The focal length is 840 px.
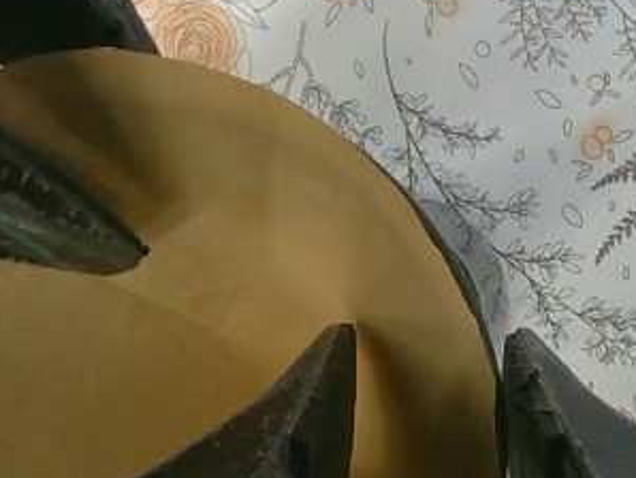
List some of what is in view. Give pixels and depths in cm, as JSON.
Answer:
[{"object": "filter", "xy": [16, 353], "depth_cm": 15.1}]

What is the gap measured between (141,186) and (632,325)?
0.223 metres

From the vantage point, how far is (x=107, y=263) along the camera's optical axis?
14.1cm

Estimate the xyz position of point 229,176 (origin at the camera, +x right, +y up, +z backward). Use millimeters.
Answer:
(-14, 10, -136)

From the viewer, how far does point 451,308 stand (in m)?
0.123

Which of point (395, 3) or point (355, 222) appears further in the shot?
point (395, 3)

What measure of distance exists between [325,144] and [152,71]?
0.026 metres

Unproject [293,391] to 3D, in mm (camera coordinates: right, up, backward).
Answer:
(-3, -20, -113)

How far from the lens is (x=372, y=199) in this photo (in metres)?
0.125

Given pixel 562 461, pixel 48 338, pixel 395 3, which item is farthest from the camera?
pixel 395 3

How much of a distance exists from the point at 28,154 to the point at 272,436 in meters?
0.047

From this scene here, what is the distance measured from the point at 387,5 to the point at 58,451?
0.227 meters

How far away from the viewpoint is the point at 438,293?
0.124 meters

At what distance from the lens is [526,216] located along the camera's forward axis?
31.2cm

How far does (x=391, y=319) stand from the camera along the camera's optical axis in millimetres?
132

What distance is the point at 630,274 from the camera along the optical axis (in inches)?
11.92

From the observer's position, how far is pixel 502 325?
0.315 metres

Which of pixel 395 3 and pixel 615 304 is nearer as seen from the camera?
pixel 615 304
